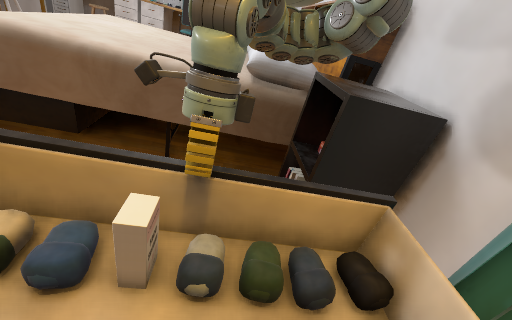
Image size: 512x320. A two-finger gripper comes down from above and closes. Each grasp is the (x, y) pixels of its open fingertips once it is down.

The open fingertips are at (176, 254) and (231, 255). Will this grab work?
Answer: Yes

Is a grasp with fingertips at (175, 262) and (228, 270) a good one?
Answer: Yes

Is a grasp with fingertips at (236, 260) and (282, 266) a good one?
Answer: Yes

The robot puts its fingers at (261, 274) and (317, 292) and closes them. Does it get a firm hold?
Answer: No

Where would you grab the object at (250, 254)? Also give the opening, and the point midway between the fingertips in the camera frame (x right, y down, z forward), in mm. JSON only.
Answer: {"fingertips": [[234, 267], [285, 276]], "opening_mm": 79, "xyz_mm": [6, 168, 344]}

